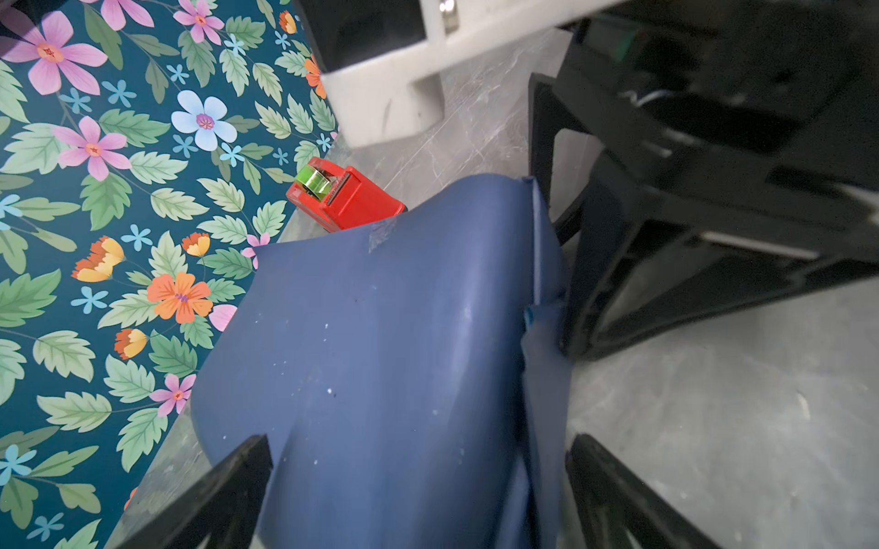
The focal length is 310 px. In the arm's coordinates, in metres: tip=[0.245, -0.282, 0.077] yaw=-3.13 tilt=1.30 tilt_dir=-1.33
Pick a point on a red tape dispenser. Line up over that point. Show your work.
Red tape dispenser: at (343, 201)
Going straight down, the gripper lands at: (419, 454)
Error right in the image ≈ -0.082 m
Error up in the image ≈ 0.200 m
Image right, in the arm's axes = (cos(yaw), sin(yaw)) = (cos(-3.13), sin(-3.13)) = (-1.000, -0.012)
Image up, in the arm's axes = (-sin(yaw), cos(yaw)) = (0.012, -1.000)
Move = error right × image right + error up × image up = -0.082 × (-1.000, -0.012) + 0.200 × (0.012, -1.000) = (0.084, -0.199) m
New position = tip + move = (0.245, -0.282) + (0.084, -0.199) = (0.329, -0.481) m
Length of the move = √(0.084² + (-0.199)²) = 0.216 m
Lined up already (within 0.02 m)? 0.216 ≥ 0.02, so no
